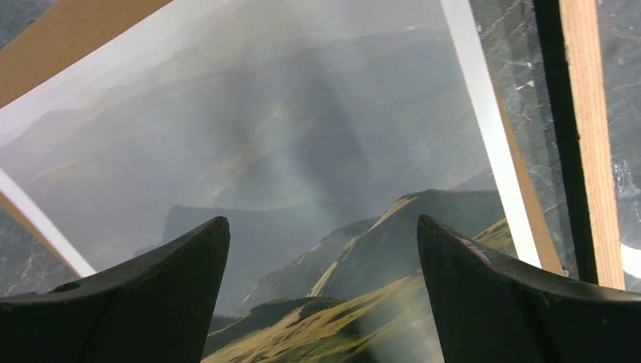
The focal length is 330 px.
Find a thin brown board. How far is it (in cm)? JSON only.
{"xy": [580, 23], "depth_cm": 15.7}
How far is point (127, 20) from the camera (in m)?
0.170
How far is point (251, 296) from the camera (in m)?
0.241
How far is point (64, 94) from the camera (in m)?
0.187
